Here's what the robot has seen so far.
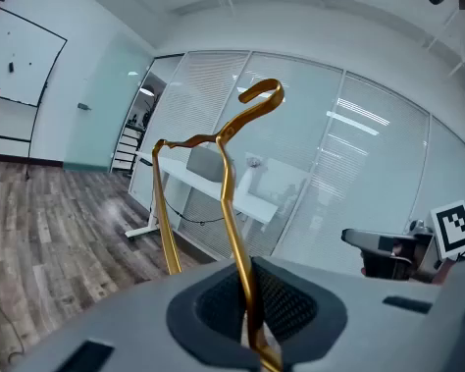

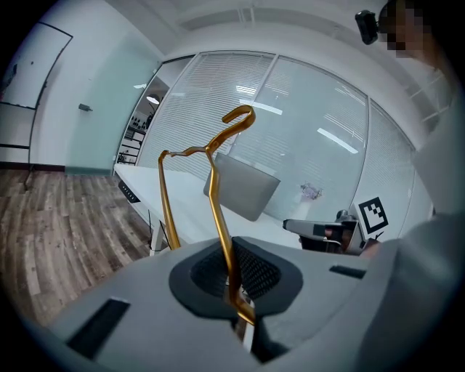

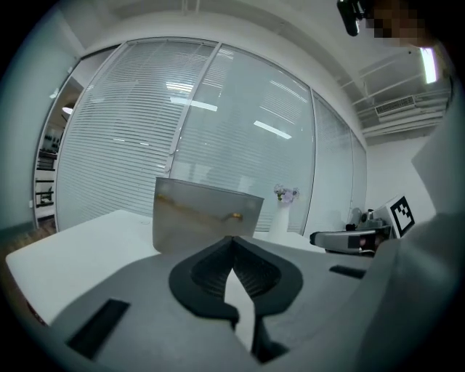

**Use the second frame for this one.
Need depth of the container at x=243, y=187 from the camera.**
About 1.7 feet

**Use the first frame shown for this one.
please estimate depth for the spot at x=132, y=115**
About 8.2 feet

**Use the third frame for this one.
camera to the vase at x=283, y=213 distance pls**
About 1.7 feet

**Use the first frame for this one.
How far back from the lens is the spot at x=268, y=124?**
About 4.6 feet

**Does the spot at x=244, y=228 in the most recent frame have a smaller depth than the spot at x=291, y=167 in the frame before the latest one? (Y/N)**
Y

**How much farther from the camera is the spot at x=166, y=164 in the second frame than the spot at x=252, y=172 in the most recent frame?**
1.1 feet

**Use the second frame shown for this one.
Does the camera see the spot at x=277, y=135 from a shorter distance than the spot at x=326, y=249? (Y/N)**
N

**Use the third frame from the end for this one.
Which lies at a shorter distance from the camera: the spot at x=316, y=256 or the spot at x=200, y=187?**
The spot at x=200, y=187

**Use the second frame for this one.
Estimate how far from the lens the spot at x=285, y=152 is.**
About 2.5 feet

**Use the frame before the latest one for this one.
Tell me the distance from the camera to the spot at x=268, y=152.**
About 2.6 feet

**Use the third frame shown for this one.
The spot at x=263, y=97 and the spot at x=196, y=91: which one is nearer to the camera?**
The spot at x=196, y=91

